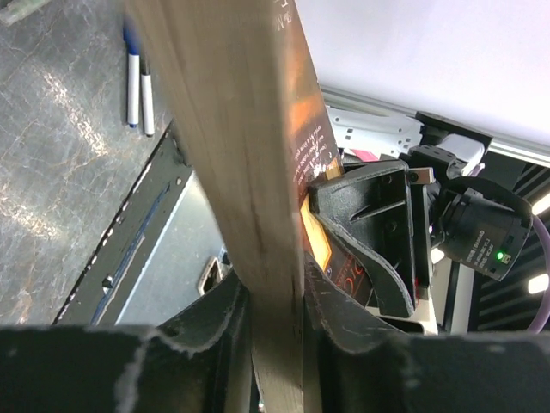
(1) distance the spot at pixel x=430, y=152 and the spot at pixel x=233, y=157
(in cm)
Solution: 31.5
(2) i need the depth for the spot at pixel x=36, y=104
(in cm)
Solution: 26.3
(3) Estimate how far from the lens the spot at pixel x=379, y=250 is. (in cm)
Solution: 23.0
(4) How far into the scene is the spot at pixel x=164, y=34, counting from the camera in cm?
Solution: 8.0
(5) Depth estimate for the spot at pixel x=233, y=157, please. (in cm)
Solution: 9.1
